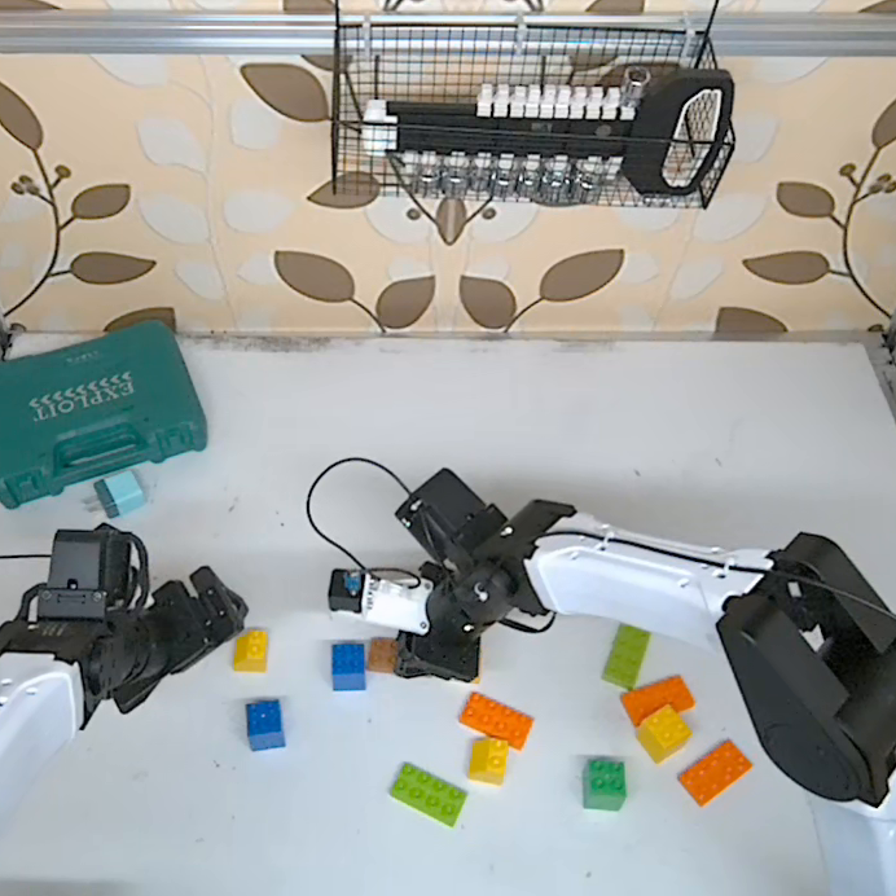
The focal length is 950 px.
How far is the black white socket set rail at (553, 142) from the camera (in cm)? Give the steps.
Endpoints: (549, 84), (557, 201)
Physical size ~ 11.0 cm
Size in the image = sqrt((557 - 549)**2 + (201 - 84)**2) = 117 px
Distance from the camera = focal length * physical size / size in the image = 950 * 11.0 / 117 = 89.3 cm
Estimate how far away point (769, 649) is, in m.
0.522
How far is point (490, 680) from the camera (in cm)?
94.5
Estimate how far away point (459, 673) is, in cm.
83.5
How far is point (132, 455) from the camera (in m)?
1.077
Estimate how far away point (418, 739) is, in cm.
89.5
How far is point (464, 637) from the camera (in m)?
0.828
